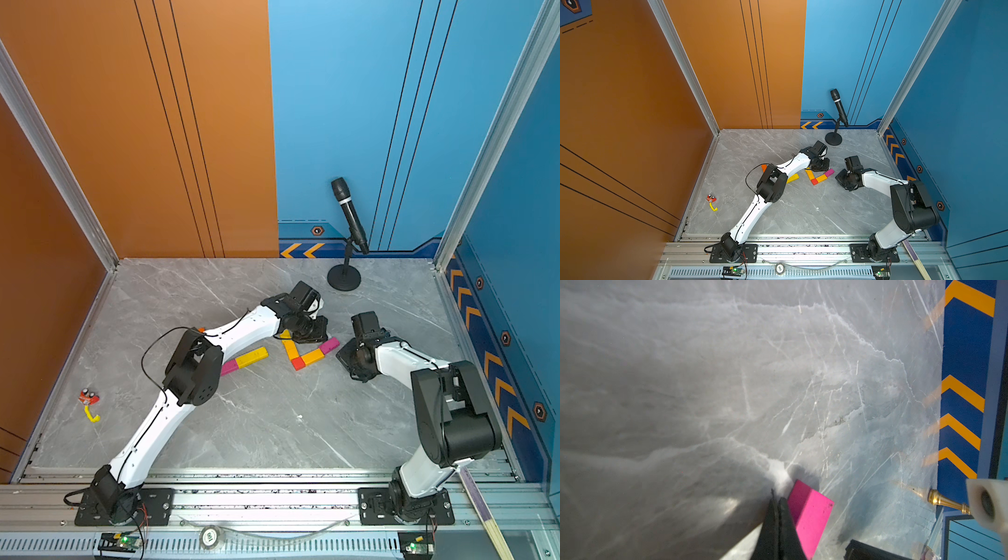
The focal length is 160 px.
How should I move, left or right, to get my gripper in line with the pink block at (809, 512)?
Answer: Right.
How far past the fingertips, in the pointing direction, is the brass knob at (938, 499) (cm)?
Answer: About 15.0 centimetres.
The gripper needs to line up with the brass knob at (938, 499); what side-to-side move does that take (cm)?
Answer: Right 32.2 centimetres.
